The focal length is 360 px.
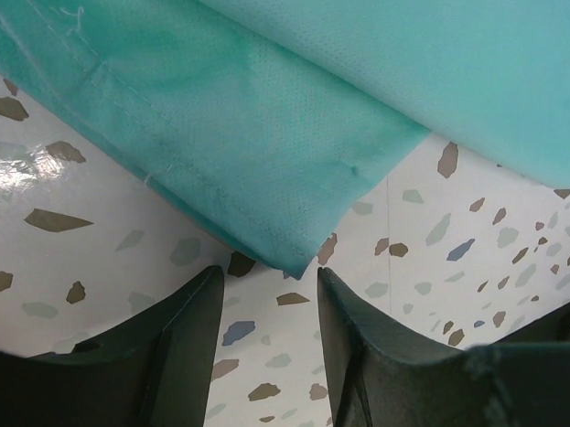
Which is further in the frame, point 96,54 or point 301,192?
point 301,192

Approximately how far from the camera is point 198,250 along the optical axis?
14.3 centimetres

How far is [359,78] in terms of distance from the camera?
0.12 meters

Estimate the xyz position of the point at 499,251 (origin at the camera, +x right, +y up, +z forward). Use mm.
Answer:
(136, -24, 223)

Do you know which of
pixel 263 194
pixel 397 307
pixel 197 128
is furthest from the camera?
pixel 397 307

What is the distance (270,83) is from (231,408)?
0.18 m

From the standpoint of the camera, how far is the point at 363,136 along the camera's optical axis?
14.3 cm

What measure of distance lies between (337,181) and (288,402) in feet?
0.49

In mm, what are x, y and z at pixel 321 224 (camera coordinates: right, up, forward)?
(16, -5, 153)

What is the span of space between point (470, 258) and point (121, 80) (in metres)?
0.21

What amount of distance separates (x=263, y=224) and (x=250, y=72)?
0.187 feet

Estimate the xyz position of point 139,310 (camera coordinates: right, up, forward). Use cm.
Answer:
(-6.0, -4.0, 14.6)

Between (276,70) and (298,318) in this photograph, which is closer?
(276,70)

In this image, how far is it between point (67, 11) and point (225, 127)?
0.172 feet

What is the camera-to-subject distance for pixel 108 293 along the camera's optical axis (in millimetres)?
137

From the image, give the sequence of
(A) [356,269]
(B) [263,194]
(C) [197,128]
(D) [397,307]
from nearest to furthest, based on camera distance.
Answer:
1. (C) [197,128]
2. (B) [263,194]
3. (A) [356,269]
4. (D) [397,307]

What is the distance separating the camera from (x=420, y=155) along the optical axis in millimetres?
160

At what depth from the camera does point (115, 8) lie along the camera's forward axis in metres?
0.10

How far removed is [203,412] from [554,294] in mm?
299

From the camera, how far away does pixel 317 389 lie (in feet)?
0.73

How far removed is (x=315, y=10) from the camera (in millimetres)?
104

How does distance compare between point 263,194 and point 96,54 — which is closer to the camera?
point 96,54

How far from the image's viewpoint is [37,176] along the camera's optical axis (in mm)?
109
